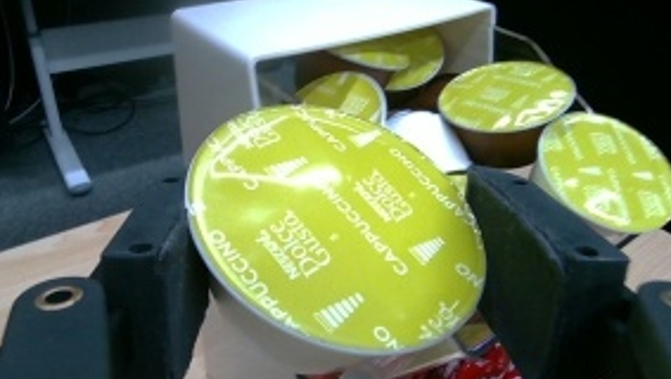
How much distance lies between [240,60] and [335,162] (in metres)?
0.107

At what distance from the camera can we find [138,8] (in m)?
1.772

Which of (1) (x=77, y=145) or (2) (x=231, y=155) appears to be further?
(1) (x=77, y=145)

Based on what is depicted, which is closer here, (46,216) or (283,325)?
(283,325)

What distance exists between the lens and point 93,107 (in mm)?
1904

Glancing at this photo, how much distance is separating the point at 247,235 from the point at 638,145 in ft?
0.632

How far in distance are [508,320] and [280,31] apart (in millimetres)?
146

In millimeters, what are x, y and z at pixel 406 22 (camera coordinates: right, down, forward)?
(30, -71, 220)

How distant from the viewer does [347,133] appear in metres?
0.089

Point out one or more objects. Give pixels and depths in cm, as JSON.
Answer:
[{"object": "yellow-green foil capsule", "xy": [335, 230], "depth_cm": 7.6}]

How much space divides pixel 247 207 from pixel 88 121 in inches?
77.81

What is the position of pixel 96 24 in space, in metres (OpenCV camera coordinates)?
(-0.789, -0.543, 1.611)

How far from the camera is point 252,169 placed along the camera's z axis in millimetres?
80

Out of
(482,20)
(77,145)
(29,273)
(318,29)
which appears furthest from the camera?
(77,145)

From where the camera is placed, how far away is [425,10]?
0.236m

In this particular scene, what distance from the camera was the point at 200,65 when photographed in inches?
8.03

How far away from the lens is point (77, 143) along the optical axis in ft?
5.596

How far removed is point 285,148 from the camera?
3.30 inches
